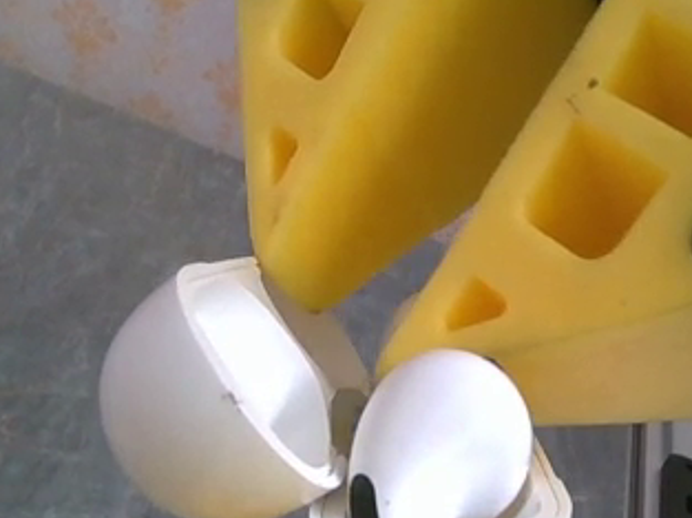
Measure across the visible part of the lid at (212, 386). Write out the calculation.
Actual size ≈ 2.1 cm
Opposite edges: (126, 324), (338, 479)
Size in pixels = √((338 - 126)² + (479 - 324)²) = 263 px
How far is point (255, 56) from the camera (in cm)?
10.0
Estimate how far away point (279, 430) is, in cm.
6.8
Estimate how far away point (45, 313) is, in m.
0.482
